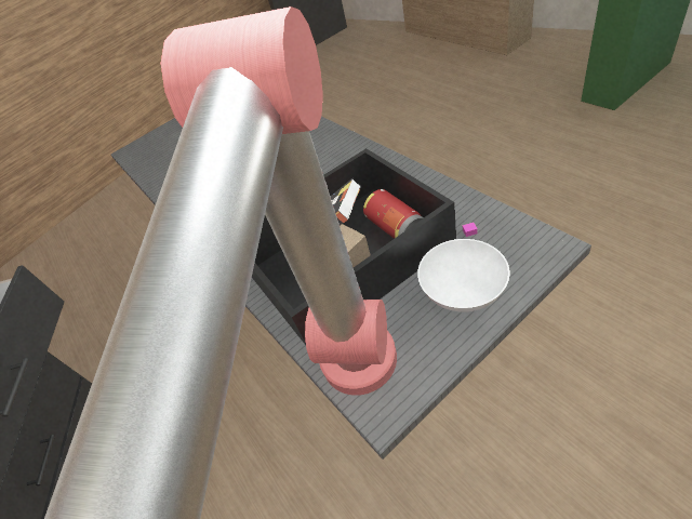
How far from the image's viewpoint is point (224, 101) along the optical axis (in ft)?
1.222

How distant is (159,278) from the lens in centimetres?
29.6

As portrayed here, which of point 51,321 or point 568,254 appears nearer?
point 568,254

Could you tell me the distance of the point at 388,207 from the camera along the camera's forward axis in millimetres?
1001

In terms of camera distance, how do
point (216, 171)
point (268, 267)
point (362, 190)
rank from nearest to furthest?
point (216, 171) → point (268, 267) → point (362, 190)

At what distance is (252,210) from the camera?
0.352 metres

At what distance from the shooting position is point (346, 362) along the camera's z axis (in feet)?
2.490

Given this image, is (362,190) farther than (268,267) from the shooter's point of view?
Yes

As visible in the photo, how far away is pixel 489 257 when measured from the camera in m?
0.903

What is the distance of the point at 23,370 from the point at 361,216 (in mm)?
798

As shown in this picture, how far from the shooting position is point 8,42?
84.29 inches

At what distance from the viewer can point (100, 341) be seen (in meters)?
1.901

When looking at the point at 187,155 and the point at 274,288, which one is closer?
the point at 187,155

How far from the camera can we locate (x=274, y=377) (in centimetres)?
159.9

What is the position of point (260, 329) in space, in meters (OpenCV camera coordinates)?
(-0.337, 0.273, 1.756)

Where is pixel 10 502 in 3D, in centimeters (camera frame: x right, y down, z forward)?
(-77.7, 56.2, 103.7)

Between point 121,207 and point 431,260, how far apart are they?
219.8cm

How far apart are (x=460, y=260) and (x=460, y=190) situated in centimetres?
24.2

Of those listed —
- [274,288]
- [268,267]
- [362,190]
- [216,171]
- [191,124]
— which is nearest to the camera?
[216,171]

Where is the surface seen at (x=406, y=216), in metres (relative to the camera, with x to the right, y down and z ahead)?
(0.130, -0.092, 0.970)

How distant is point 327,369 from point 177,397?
56.6cm

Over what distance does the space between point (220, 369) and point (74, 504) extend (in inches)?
4.02

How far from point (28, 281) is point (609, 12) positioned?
7.646 ft
